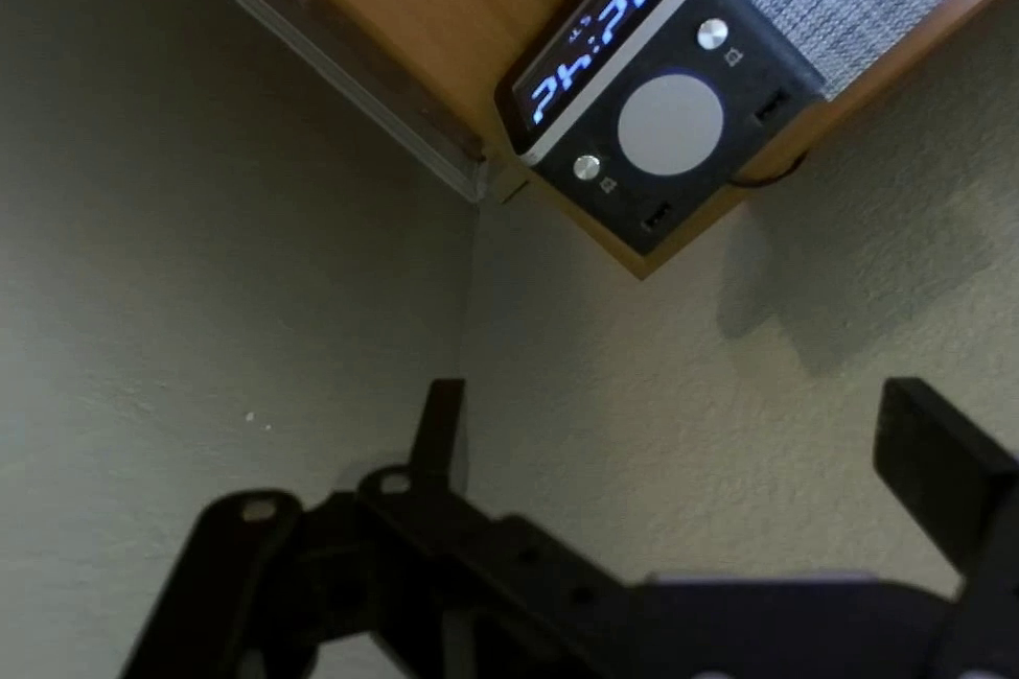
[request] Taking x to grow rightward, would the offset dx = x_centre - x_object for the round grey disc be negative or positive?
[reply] negative
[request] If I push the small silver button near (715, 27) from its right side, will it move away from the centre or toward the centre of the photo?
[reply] toward the centre
